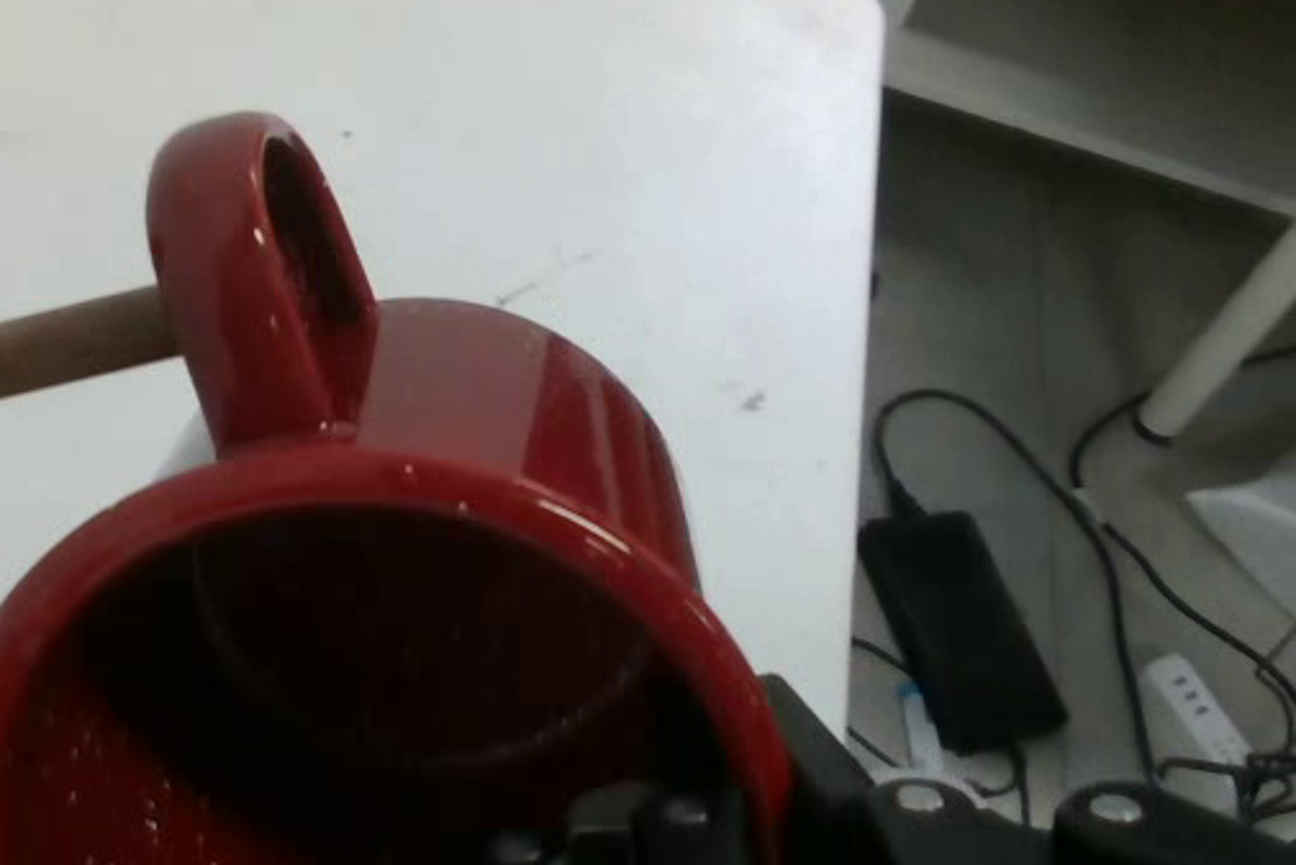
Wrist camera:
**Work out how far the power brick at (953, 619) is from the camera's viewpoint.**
The depth is 115.6 centimeters.

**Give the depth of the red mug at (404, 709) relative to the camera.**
Approximately 23.5 centimeters.

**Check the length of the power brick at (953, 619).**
About 18.9 centimeters.

